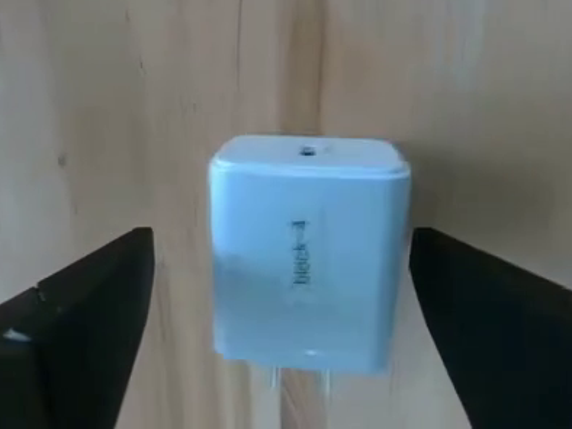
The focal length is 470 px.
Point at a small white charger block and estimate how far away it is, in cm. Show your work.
Position in the image: (309, 194)
Edge pixels: (214, 247), (403, 258)
Apparent size = sqrt((403 - 214)**2 + (258 - 247)**2) = 189 px
Actual size ~ 3.7 cm
Depth = focal length * actual size / apparent size = 470 * 3.7 / 189 = 9.2 cm
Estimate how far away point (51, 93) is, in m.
0.122
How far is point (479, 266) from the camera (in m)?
0.083
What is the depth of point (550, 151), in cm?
10.7
